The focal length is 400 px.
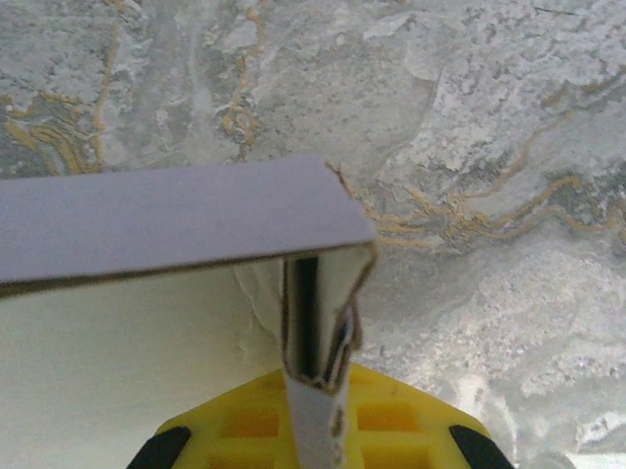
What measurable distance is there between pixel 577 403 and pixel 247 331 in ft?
0.406

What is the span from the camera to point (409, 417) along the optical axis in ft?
0.223

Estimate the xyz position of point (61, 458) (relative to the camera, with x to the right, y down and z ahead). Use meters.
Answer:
(-0.085, 0.075, 0.132)

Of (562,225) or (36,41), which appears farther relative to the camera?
(562,225)

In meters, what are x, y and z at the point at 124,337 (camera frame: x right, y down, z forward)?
(-0.060, 0.033, 0.125)

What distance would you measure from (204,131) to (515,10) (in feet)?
0.331

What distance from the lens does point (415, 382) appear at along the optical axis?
0.137 meters

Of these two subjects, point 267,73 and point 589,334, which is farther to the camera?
point 589,334

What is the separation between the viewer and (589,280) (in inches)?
5.36

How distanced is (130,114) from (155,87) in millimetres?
11

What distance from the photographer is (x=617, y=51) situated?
0.405 ft

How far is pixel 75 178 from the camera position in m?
0.114

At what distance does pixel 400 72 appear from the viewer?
0.390ft

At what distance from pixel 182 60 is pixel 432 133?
7.7 centimetres

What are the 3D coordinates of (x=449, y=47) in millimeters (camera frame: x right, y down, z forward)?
(41, -57, 119)

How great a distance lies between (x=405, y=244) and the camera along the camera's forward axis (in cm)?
12.8

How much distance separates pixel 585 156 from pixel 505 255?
0.041m

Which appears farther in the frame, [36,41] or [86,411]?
[86,411]

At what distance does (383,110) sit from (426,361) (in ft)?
0.278

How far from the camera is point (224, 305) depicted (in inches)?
4.92

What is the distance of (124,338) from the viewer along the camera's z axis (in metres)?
0.125
